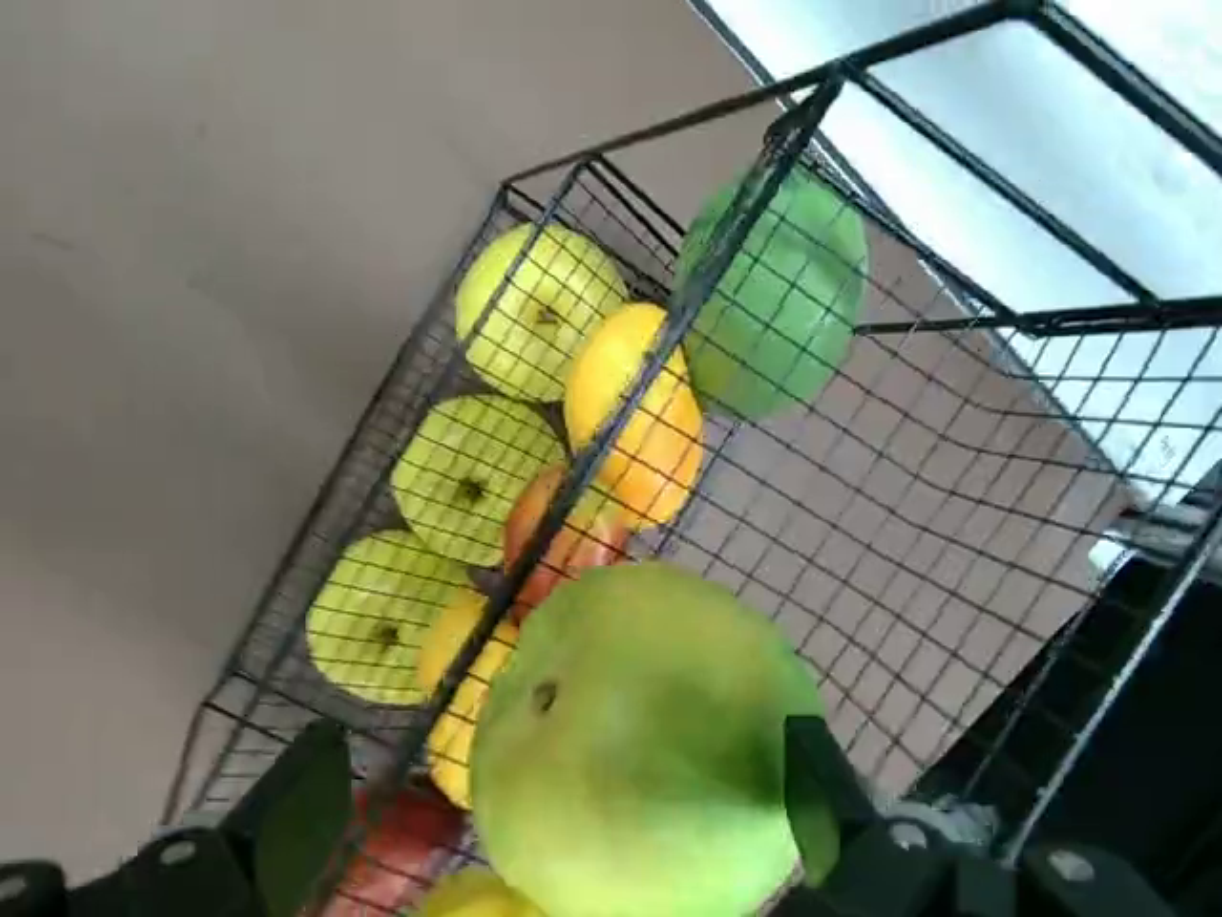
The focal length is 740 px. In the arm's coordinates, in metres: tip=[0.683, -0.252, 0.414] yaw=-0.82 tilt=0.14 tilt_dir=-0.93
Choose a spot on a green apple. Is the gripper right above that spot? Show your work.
Green apple: pixel (482, 447)
Spot straight below the gripper: (573, 720)
Error right in the picture ≈ -0.031 m
Error up in the picture ≈ 0.025 m
Picture right, in the arm's axes = (cos(yaw), sin(yaw)) = (cos(-0.82), sin(-0.82)) = (0.682, -0.731)
Picture up, in the arm's axes = (-sin(yaw), cos(yaw)) = (0.731, 0.682)
Move = error right × picture right + error up × picture up = -0.031 × (0.682, -0.731) + 0.025 × (0.731, 0.682) = (-0.003, 0.040) m
Target = tip + move = (0.683, -0.252) + (-0.003, 0.040) = (0.680, -0.212) m
Distance to move = √((-0.003)² + 0.040²) = 0.040 m
Lined up (within 0.02 m)? 0.040 ≥ 0.02, so no
